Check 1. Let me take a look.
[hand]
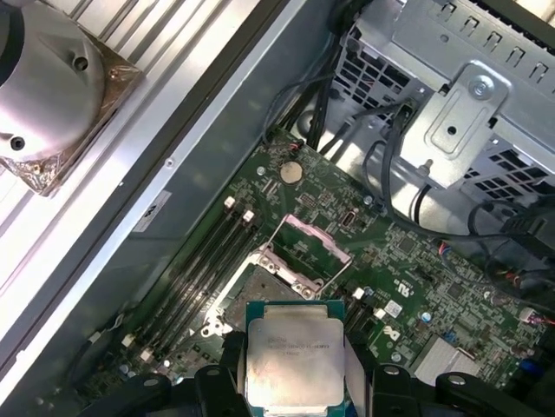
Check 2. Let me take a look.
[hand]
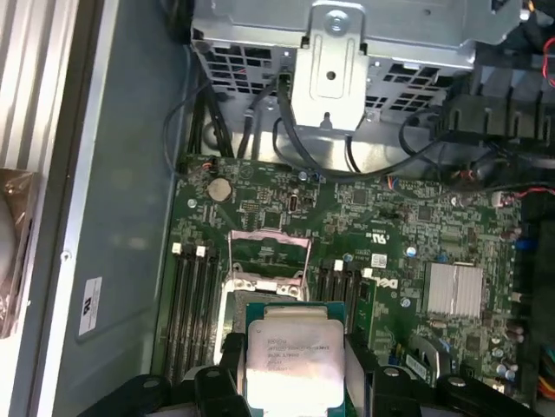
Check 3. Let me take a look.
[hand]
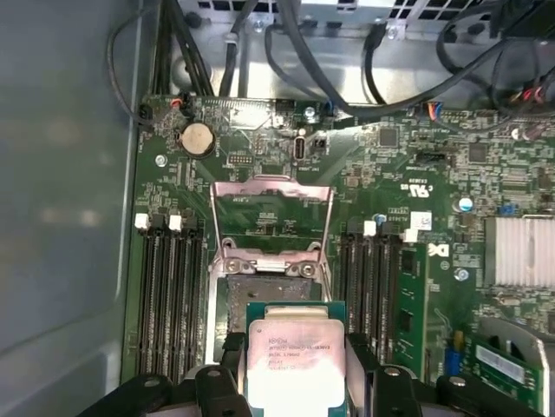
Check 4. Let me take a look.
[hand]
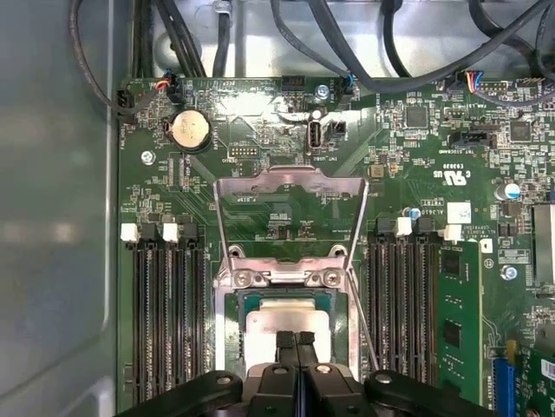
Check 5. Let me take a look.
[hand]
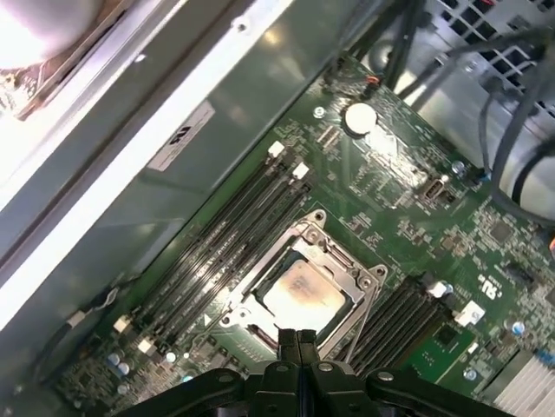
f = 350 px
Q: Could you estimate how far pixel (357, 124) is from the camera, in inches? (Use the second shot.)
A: 8.9 in
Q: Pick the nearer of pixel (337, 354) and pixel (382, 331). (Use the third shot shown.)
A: pixel (337, 354)
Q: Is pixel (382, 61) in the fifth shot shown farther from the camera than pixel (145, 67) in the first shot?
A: no
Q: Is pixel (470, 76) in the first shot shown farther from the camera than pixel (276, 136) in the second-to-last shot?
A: yes
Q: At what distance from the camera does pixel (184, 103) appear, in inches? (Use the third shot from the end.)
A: 8.2 in
